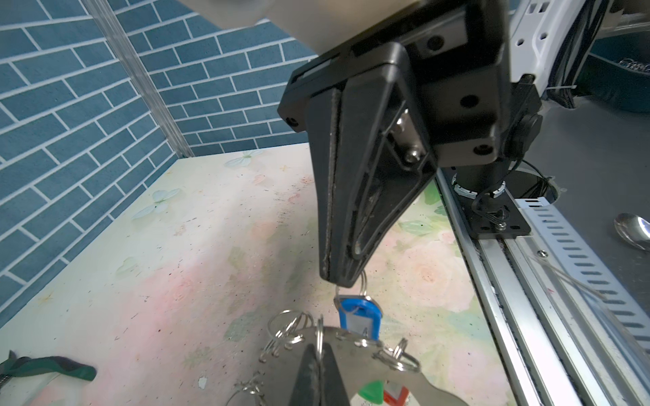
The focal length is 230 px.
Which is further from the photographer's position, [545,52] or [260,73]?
[260,73]

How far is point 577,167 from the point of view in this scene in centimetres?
36.9

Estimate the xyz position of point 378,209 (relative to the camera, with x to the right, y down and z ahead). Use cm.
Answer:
(3.3, -0.6, 11.8)

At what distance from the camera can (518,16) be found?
0.254 meters

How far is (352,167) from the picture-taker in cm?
9.2

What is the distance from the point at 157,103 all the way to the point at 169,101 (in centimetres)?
3.1

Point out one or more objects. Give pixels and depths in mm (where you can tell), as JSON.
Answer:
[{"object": "blue-tagged key", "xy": [359, 320], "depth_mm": 118}, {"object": "green tag", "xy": [371, 389]}, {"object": "red tag", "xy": [397, 395]}]

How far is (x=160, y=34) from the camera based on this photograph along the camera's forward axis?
56.5cm

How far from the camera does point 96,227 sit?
0.535 meters

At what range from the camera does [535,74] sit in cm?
25.0

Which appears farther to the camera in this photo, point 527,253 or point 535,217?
point 535,217

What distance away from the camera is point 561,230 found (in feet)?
0.984

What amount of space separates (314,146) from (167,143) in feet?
2.641

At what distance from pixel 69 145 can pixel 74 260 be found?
0.231 m

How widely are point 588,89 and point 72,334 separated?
105.5cm

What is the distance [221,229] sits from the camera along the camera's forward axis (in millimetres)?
439

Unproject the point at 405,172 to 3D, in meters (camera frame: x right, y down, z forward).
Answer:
(0.046, -0.024, 0.118)

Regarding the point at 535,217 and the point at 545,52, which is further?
the point at 535,217
